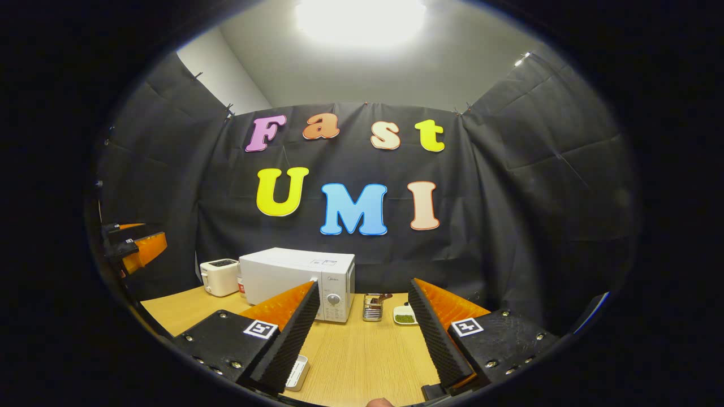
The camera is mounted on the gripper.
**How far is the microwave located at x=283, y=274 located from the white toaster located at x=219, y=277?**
~34.8 centimeters

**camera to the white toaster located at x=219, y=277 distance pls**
I'd estimate 53.0 centimeters.

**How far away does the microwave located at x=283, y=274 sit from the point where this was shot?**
I'd say 52.1 centimeters.

